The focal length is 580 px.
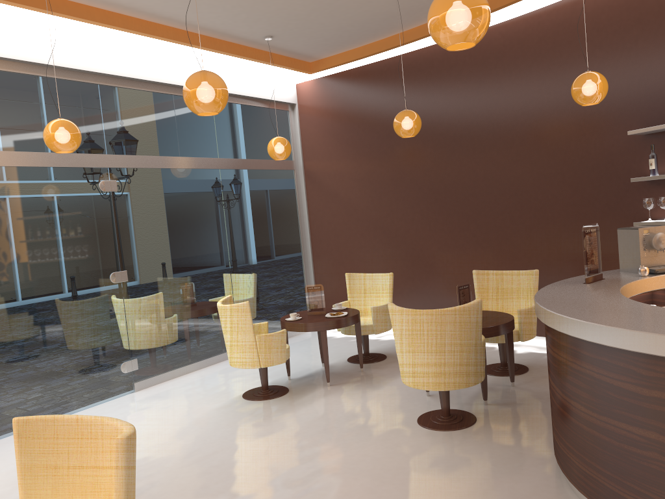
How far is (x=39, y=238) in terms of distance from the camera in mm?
5638

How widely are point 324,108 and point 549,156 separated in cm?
346

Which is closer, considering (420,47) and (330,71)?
(420,47)

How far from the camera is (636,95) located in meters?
5.60

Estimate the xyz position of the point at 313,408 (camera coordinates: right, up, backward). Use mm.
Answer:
(-177, -1464, -5311)

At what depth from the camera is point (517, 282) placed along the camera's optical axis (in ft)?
20.0

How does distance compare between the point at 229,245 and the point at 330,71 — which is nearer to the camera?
the point at 229,245

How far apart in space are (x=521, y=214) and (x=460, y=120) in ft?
4.67

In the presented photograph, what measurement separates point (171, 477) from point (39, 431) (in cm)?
183

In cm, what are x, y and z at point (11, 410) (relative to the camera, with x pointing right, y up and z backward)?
(-299, -150, -536)

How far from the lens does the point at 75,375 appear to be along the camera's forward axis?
19.3 ft

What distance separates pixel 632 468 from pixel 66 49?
602 cm

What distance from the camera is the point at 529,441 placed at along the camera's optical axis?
13.6 ft

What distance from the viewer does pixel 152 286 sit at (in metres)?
6.67

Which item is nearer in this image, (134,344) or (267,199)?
(134,344)

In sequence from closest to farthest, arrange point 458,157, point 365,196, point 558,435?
point 558,435 < point 458,157 < point 365,196

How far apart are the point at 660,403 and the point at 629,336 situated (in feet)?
1.04

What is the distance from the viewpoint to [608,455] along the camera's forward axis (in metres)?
2.92

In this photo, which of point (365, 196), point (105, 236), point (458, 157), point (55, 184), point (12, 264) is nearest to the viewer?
point (12, 264)

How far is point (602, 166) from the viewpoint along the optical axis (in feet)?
19.6

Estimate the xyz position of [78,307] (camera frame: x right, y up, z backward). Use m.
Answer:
(-2.62, -0.59, -5.94)

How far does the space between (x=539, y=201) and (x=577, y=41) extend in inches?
68.3

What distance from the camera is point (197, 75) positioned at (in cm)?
372
